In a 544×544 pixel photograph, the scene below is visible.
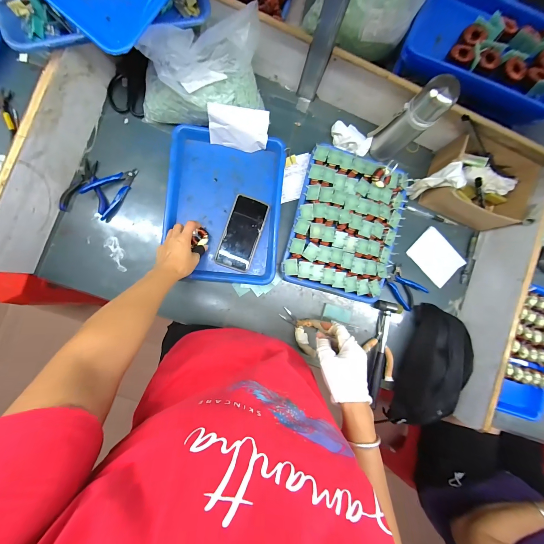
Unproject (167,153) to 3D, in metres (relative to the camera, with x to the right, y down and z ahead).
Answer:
(-0.229, -0.260, 0.544)

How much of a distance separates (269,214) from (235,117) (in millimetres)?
211

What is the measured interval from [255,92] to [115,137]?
32.8 centimetres

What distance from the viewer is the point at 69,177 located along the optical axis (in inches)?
20.75

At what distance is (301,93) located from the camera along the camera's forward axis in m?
0.598

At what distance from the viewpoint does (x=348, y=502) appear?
0.651 ft

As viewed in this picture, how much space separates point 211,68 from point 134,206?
0.321 meters

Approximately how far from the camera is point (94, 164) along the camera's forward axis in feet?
1.780

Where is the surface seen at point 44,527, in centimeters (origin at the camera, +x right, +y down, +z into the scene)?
(-12.2, 13.7, 13.3)

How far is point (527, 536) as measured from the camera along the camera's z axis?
1.946 ft

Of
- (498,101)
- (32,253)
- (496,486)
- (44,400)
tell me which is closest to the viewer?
(44,400)

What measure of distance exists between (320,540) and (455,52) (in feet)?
2.689

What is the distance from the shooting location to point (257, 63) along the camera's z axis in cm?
57.2

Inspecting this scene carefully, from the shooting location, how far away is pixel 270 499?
0.563 ft

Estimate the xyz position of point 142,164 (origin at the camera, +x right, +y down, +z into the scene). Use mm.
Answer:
(-289, -240, 552)

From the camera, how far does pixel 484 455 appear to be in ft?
2.629

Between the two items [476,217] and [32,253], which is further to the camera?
[476,217]

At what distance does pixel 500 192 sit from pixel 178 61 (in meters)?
0.761

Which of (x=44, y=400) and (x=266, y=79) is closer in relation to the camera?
(x=44, y=400)

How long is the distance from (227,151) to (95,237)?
35.2 cm

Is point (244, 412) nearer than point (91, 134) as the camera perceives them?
Yes

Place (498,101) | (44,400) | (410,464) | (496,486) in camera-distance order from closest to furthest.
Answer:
(44,400) → (498,101) → (496,486) → (410,464)

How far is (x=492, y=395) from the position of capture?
0.516 metres
